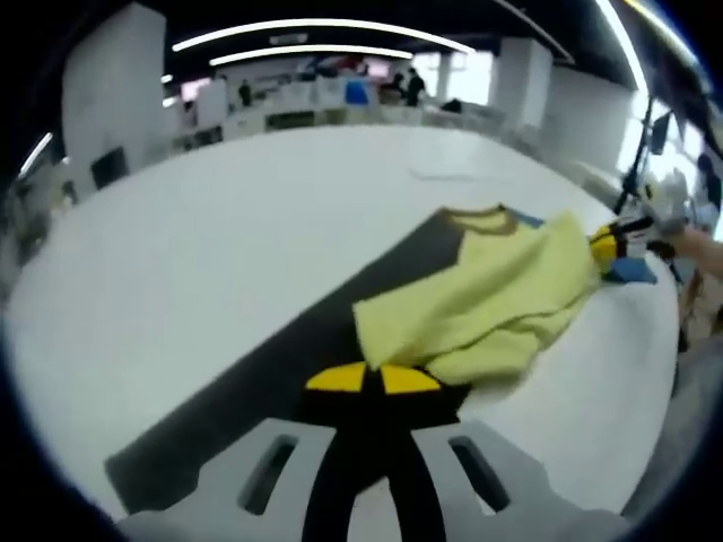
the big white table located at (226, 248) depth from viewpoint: 236 millimetres
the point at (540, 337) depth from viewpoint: 156 millimetres
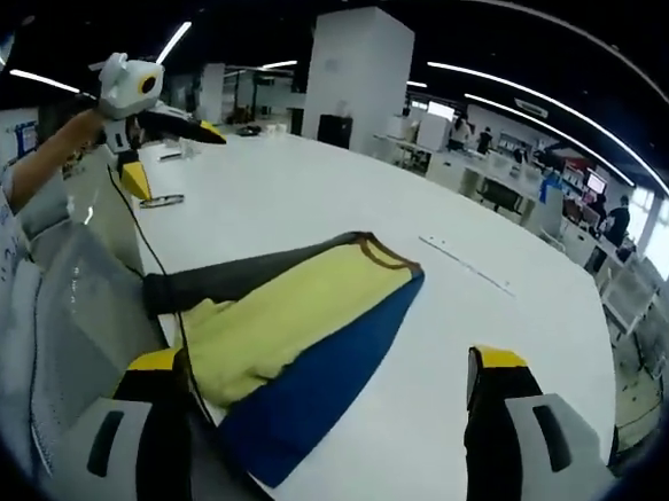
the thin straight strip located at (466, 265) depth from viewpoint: 515 millimetres
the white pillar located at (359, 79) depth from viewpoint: 2413 millimetres
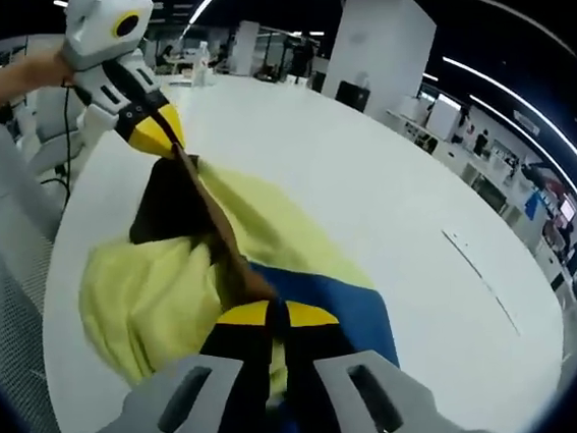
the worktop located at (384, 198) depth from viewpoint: 360 millimetres
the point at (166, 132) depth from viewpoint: 164 millimetres
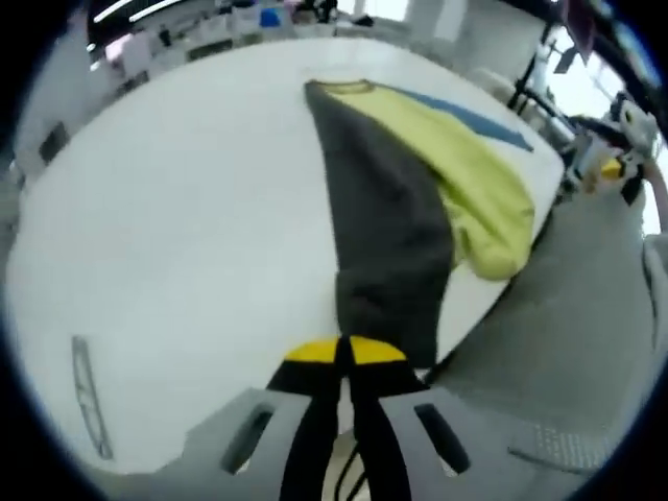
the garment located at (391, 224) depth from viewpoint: 185 millimetres
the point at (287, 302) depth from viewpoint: 155 millimetres
